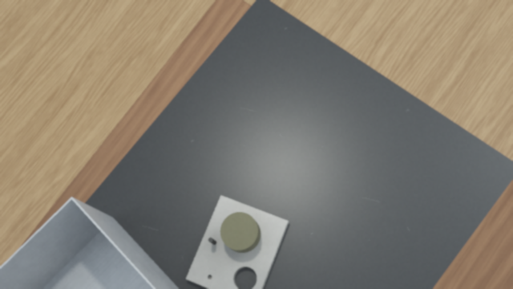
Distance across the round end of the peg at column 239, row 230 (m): 0.040
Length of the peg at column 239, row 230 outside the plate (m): 0.023
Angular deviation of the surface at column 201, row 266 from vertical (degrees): 90
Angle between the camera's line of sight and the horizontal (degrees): 72
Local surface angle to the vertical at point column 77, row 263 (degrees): 90
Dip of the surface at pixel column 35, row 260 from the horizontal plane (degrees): 90
